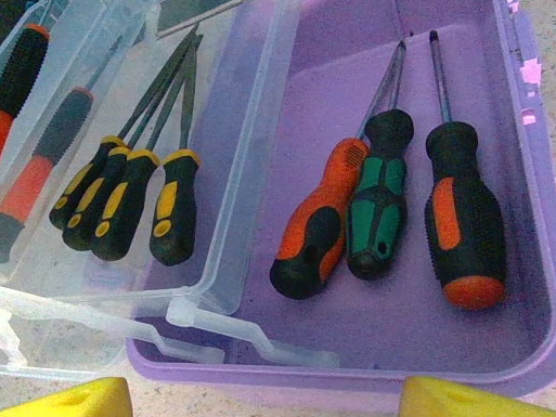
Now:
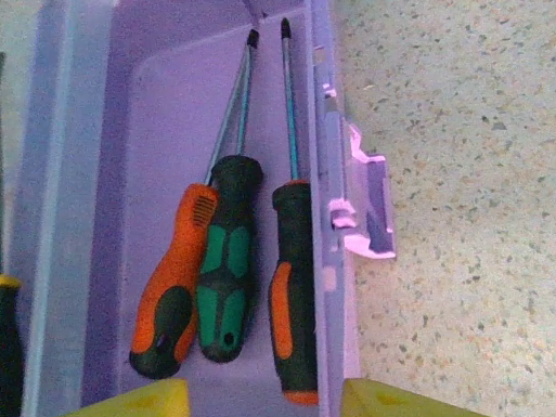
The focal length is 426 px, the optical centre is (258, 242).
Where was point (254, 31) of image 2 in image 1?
[402, 43]
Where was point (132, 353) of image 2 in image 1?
[277, 260]
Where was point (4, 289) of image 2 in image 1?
[190, 161]
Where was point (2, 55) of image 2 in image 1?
[201, 36]
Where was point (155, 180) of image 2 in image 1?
[300, 152]
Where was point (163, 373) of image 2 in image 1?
[306, 287]
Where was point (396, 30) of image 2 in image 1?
[537, 33]
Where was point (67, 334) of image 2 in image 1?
[257, 173]
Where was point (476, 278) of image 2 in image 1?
out of view
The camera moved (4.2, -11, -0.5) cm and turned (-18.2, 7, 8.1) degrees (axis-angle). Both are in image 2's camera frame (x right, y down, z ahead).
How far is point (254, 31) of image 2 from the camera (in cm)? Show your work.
In image 1: (402, 43)
Lens distortion: small
With the camera's turn undone = (402, 43) rotated by (18.2, -7, -8.1) degrees = (328, -167)
Parallax in y = -167 - 31 = -198 px
Pixels from centre = -167 - 242 = -409 px
Depth = (focal length × move down - pixels from centre × move ahead) / parallax = (426 × (-11) - (-409) × (-0.5)) / (-198) = (-4686 - 204.5) / (-198) = -4890.5 / (-198) = 24.7 cm
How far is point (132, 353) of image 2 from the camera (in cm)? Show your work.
In image 1: (277, 260)
Lens distortion: small
With the camera's turn undone = (277, 260) rotated by (18.2, -7, -8.1) degrees = (217, 123)
Parallax in y = 123 - 353 = -230 px
Pixels from centre = 123 - 242 = -119 px
Depth = (focal length × move down - pixels from centre × move ahead) / parallax = (426 × (-11) - (-119) × (-0.5)) / (-230) = (-4686 - 59.5) / (-230) = -4745.5 / (-230) = 20.6 cm
